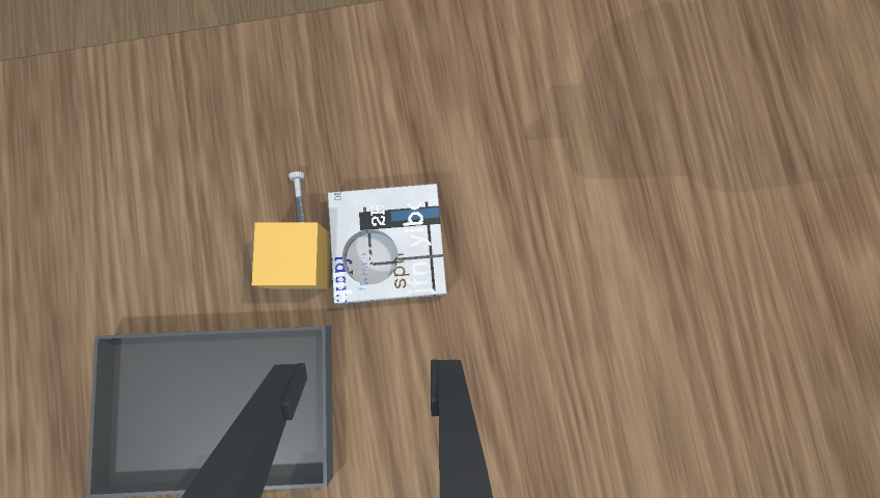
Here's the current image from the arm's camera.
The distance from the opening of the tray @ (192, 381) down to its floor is 1.7 cm.
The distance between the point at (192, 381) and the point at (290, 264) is 10.5 cm.
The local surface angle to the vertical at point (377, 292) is 90°.
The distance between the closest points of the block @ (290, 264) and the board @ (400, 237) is 0.3 cm.
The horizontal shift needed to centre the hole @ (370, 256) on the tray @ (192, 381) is 13.2 cm.
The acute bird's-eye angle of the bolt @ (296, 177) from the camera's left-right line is 82°.
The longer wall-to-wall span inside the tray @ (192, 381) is 13.6 cm.
